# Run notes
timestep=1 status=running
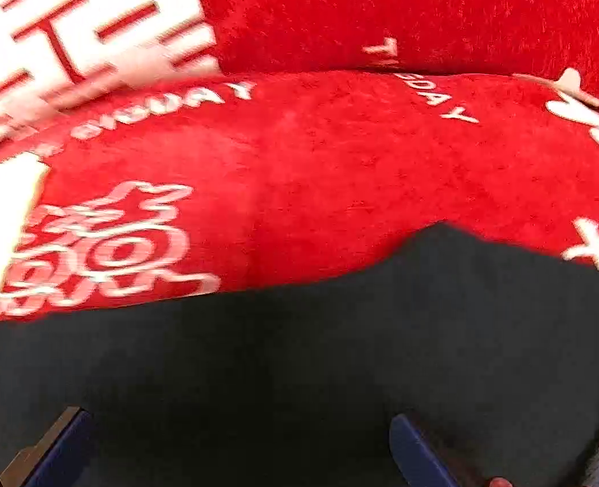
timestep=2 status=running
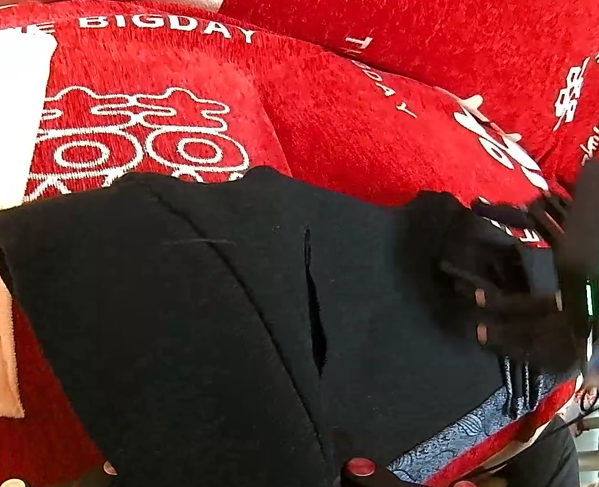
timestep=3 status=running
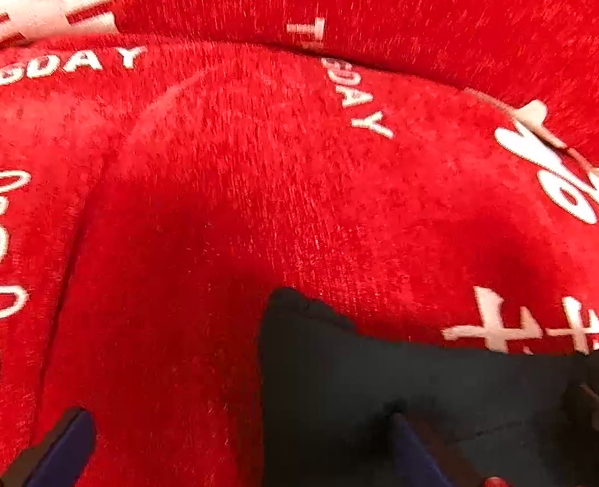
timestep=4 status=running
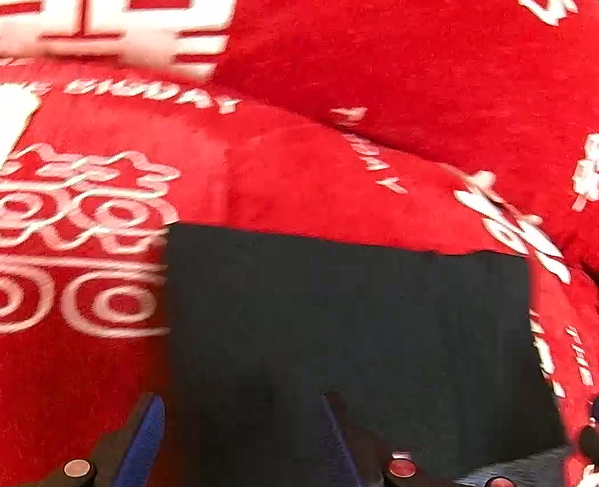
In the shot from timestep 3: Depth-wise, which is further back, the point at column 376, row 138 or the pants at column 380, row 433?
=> The point at column 376, row 138
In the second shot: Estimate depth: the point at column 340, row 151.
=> 322 millimetres
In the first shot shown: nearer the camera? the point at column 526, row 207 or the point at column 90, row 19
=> The point at column 526, row 207
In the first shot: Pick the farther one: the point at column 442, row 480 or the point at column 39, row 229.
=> The point at column 39, row 229
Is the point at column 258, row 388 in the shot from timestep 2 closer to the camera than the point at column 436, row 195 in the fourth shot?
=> Yes
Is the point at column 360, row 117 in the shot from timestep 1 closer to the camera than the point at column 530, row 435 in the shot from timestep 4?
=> No
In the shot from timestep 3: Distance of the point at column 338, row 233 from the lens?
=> 198 millimetres
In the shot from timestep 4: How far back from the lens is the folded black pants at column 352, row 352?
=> 182 millimetres
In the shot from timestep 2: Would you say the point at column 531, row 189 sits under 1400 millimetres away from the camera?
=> Yes
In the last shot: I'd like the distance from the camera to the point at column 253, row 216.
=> 311 millimetres
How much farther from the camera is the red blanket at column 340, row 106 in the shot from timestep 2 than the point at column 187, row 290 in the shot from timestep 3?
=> 195 millimetres
